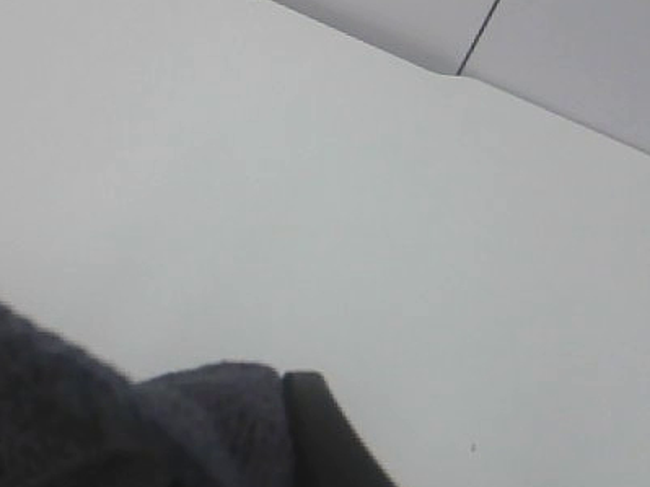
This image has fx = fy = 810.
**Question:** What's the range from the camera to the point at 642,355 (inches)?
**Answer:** ~30.9 inches

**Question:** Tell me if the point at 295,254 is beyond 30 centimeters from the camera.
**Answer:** yes

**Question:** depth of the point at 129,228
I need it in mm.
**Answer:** ~696 millimeters

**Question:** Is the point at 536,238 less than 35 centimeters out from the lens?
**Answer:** no

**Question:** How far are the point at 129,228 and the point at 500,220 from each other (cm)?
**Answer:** ~37.4 centimeters

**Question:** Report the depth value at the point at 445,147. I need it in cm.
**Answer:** ~88.0 centimeters

